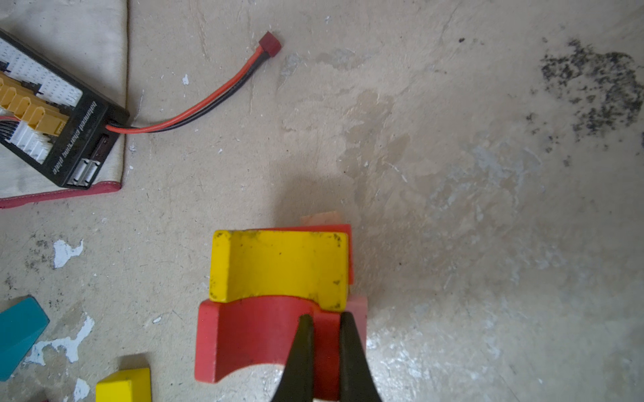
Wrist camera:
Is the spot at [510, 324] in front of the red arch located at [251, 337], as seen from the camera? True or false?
false

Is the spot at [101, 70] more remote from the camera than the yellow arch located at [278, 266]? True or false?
true

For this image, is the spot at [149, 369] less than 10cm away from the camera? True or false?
false

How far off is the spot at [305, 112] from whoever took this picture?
16.2cm

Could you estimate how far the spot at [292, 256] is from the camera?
10.0cm

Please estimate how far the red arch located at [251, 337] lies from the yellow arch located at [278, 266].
3.3cm

